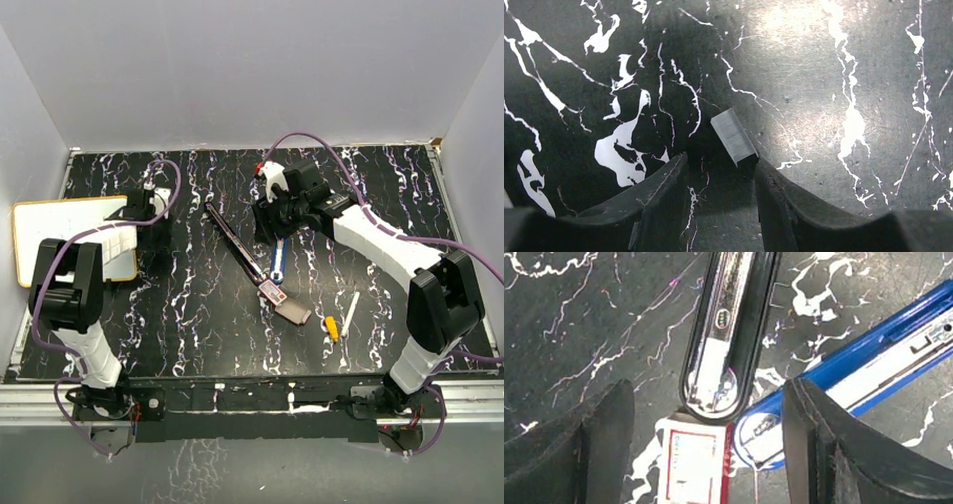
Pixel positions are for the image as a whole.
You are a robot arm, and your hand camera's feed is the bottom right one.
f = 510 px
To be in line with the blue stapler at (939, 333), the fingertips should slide 4 inches right.
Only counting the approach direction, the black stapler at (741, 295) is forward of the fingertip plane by 4 inches.
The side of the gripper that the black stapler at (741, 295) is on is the right.
